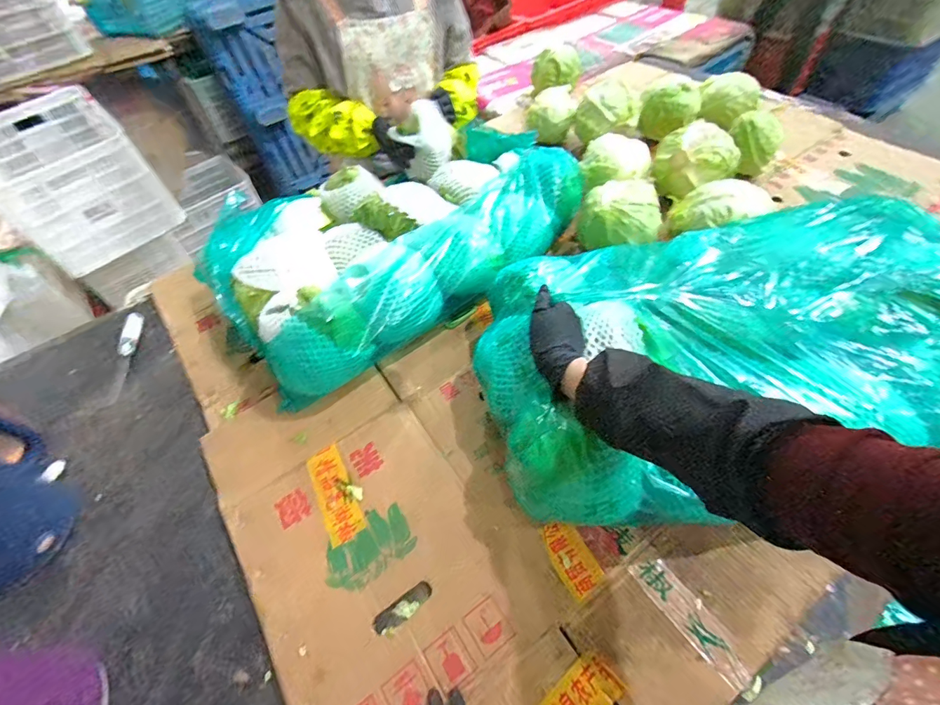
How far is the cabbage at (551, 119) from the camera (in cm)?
111.3
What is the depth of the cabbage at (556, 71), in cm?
123.7
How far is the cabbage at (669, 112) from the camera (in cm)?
106.5
